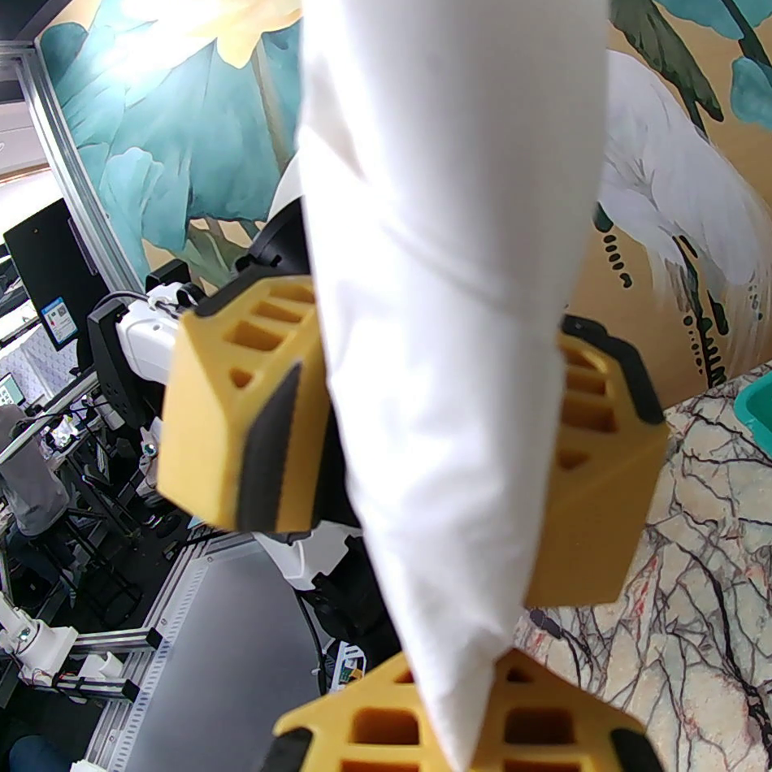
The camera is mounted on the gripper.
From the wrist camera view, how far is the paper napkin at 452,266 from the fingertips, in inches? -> 2.7 in.
